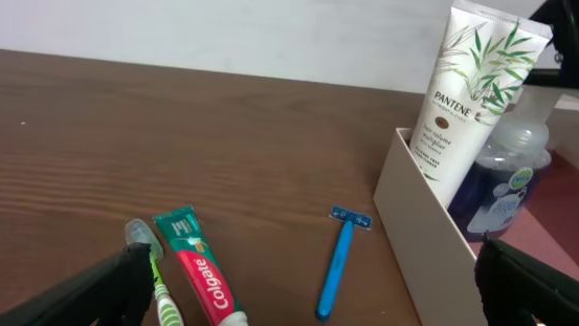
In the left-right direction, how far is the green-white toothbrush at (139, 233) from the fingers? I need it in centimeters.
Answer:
left: 13.0 centimeters
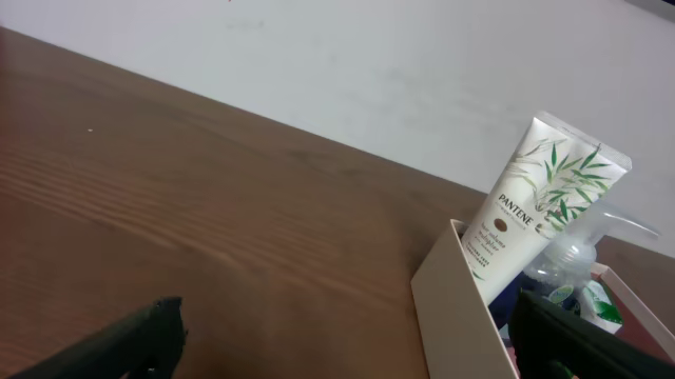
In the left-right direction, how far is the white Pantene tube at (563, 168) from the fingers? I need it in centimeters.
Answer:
right: 15.8 centimeters
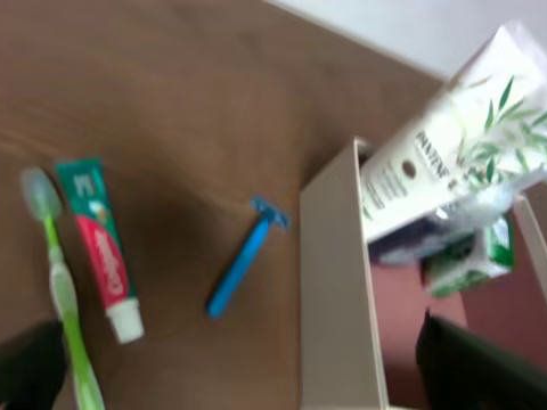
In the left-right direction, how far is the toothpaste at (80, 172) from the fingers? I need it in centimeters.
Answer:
left: 11.8 centimeters
